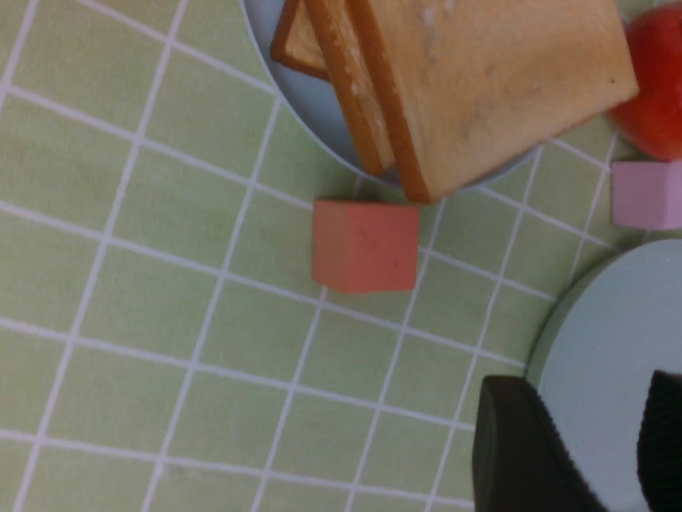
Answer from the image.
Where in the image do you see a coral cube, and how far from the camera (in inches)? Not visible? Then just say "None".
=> (365, 246), 10.1 in
